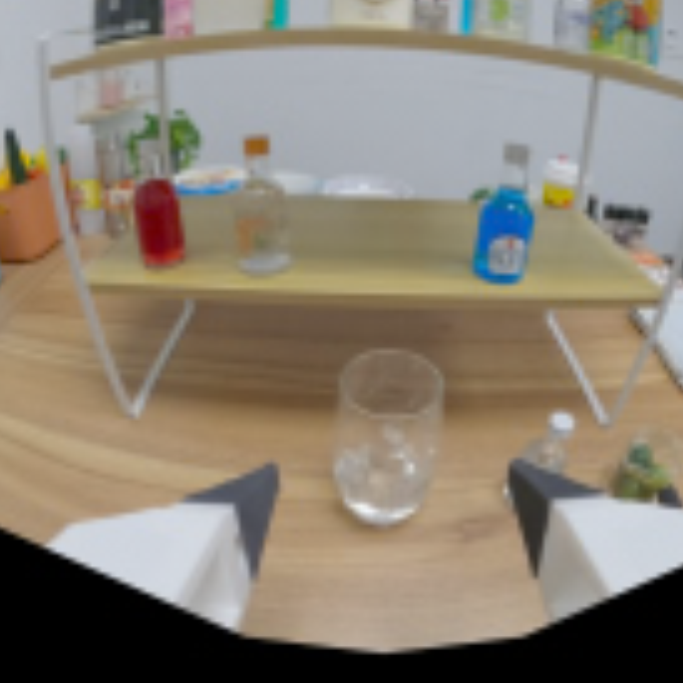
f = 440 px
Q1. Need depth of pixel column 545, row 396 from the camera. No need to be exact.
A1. 425 mm

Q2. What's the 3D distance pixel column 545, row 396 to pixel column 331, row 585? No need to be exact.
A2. 290 mm

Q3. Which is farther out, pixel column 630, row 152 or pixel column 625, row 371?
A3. pixel column 630, row 152

